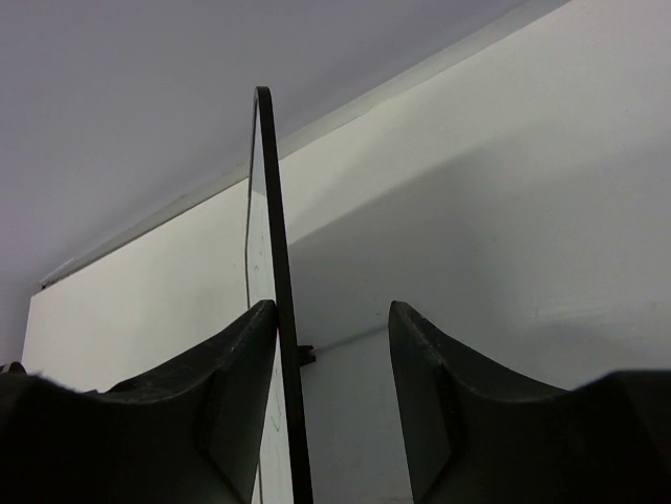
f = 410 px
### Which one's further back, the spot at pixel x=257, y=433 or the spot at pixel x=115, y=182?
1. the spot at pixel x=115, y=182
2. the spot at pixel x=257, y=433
1

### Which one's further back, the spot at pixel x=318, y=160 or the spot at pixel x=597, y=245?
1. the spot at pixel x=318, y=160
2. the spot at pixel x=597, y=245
1

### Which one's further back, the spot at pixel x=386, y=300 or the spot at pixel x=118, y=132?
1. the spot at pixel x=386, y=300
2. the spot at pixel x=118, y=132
2

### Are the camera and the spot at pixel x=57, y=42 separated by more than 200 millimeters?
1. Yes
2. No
1

